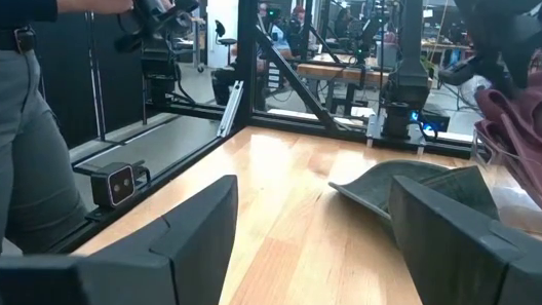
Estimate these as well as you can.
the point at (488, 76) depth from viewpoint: 49.6 cm
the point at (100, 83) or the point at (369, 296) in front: the point at (369, 296)
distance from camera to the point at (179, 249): 6.4 cm
